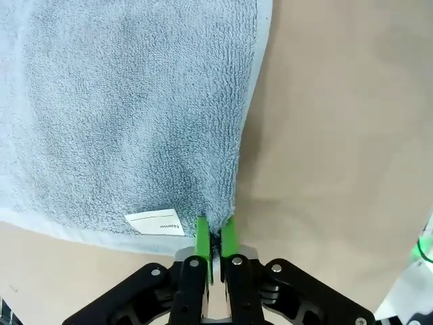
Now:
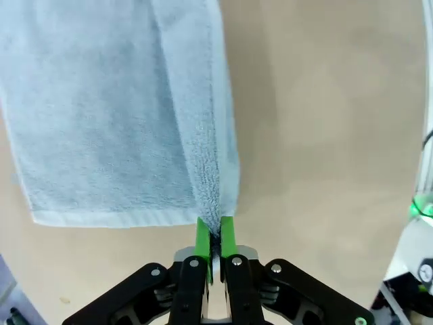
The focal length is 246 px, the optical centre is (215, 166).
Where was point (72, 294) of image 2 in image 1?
[18, 286]
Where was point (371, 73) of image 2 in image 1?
[363, 69]
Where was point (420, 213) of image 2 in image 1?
[423, 257]
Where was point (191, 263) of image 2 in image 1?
on the gripper
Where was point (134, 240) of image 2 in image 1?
[51, 252]
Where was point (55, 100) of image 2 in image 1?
out of view
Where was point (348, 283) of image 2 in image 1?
out of view
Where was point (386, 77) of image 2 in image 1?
[391, 79]
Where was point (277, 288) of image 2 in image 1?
on the gripper
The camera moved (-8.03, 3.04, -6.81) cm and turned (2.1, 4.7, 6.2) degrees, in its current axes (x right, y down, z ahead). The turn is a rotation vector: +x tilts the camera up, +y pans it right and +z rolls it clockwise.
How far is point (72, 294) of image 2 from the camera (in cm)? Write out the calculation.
Same point in image 1: (18, 286)
Lens distortion: too large to triangulate
Depth ≈ 28.3 cm
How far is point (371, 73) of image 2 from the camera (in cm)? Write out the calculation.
Same point in image 1: (363, 69)
Lens distortion: too large to triangulate
Depth ≈ 18.7 cm
